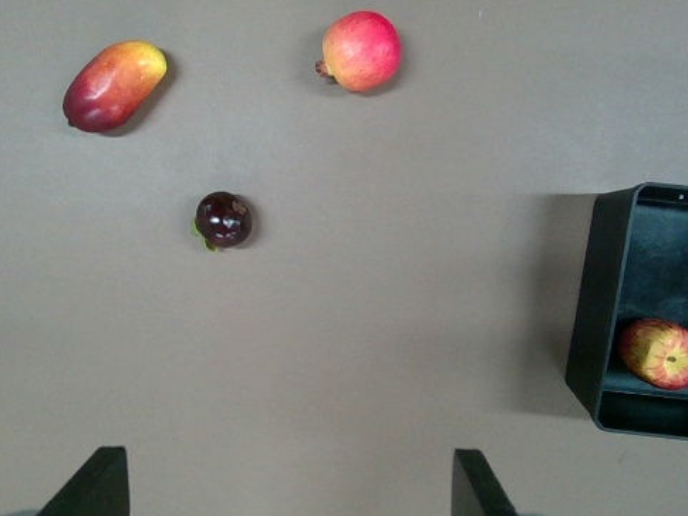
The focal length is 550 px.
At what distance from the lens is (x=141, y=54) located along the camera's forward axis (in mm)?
563

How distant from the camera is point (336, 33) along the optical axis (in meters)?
0.537

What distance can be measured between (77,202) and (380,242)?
351 mm

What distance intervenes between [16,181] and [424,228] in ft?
1.548

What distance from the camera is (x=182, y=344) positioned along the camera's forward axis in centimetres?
64.2

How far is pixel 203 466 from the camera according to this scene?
2.166ft

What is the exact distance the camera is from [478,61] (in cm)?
60.0

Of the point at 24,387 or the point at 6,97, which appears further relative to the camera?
the point at 24,387

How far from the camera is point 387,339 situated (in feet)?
2.091

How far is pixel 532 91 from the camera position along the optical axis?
0.603m

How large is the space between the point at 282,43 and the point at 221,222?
208 millimetres

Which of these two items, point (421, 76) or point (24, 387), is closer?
point (421, 76)

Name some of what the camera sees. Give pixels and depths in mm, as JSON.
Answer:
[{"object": "apple", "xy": [663, 354], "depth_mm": 568}]

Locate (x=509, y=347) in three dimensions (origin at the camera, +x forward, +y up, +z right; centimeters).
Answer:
(63.7, -10.3, 19.0)

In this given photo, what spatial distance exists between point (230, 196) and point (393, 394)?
0.961 ft

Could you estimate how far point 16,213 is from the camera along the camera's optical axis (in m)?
0.626

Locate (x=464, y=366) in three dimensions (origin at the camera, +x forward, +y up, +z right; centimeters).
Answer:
(64.0, -12.5, 13.9)
